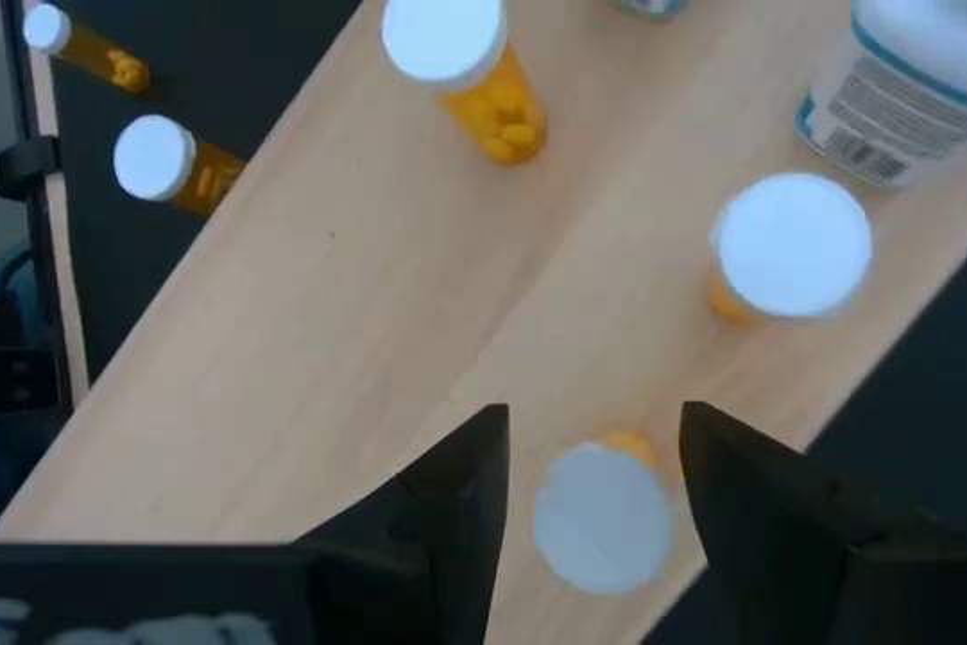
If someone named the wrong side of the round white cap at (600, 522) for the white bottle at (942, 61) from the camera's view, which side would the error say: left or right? left
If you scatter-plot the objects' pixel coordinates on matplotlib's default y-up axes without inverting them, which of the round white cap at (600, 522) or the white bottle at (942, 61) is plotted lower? the white bottle
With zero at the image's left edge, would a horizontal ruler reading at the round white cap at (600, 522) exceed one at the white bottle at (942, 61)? no
